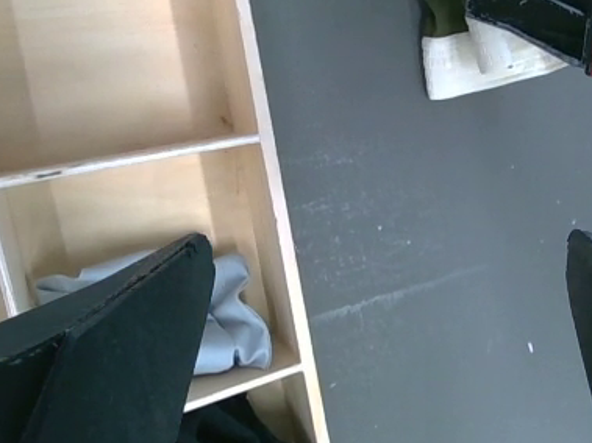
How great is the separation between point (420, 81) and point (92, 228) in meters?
0.19

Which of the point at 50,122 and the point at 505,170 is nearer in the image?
the point at 50,122

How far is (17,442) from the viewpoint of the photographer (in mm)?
81

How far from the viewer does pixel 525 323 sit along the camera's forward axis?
0.39m

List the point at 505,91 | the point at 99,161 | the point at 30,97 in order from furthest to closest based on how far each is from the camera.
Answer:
the point at 505,91 → the point at 30,97 → the point at 99,161

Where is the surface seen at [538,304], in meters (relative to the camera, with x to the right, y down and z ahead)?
(0.162, 0.056, 0.396)

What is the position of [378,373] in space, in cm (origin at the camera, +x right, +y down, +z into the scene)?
(4.9, 8.9, 36.3)

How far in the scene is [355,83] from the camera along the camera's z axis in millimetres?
334

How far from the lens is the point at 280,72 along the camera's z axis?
32.0cm

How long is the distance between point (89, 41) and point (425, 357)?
0.25 m

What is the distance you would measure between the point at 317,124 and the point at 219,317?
0.371 ft

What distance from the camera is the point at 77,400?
94mm

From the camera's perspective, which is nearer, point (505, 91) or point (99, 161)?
point (99, 161)

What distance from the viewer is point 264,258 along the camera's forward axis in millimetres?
312

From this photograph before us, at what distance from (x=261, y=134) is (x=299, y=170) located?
0.205ft

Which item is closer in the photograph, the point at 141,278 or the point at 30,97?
the point at 141,278

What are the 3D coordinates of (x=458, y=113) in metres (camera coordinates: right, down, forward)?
(0.098, -0.066, 0.358)

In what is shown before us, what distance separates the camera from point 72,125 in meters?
0.29

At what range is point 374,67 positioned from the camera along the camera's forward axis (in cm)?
33.6

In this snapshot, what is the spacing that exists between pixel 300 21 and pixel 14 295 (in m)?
0.18

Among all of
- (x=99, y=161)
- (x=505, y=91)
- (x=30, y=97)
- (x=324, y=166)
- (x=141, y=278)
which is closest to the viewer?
(x=141, y=278)

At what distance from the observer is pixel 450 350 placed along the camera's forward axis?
0.38 metres

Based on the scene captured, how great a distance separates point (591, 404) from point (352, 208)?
24.2cm
